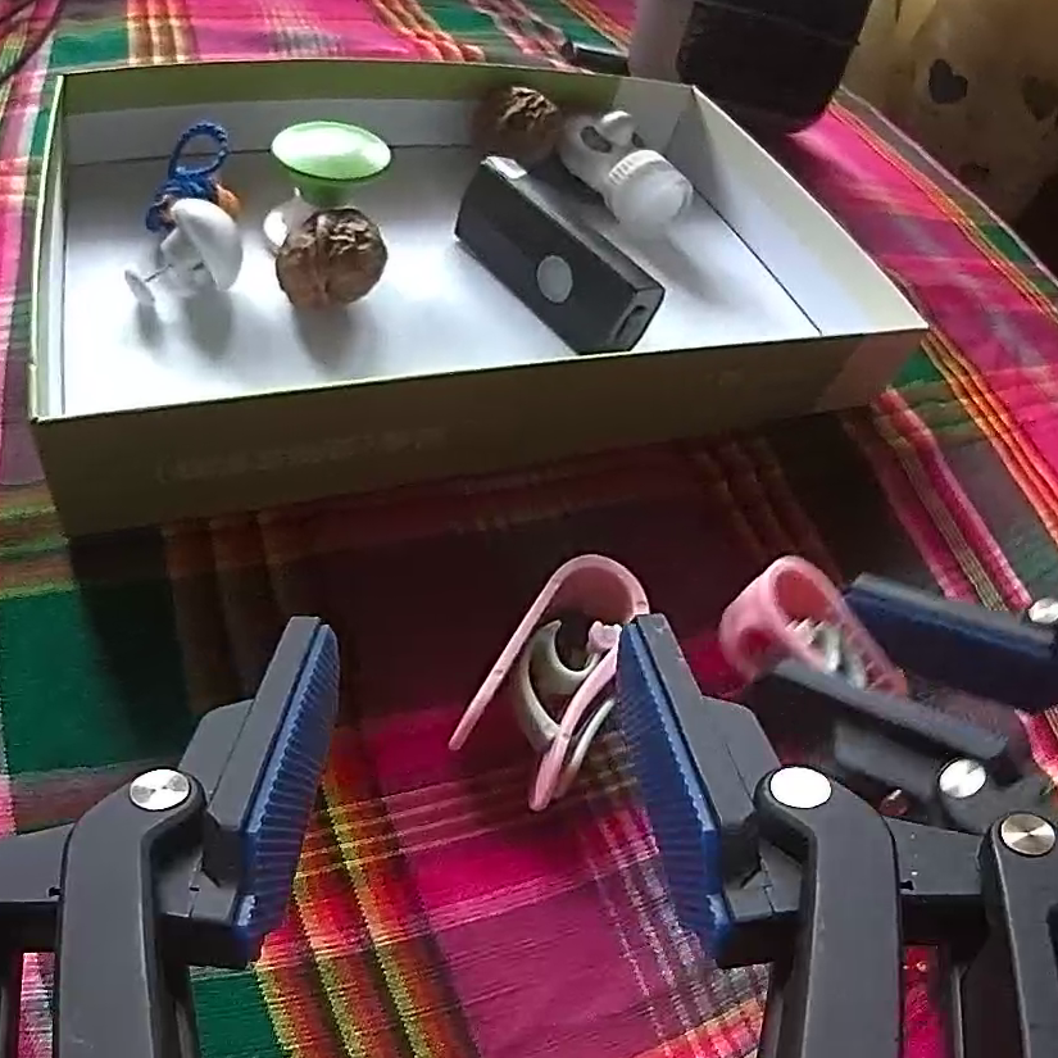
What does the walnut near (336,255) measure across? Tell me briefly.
Probably around 28 millimetres.
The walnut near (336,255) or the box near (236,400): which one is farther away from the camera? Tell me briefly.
The walnut lies farther out.
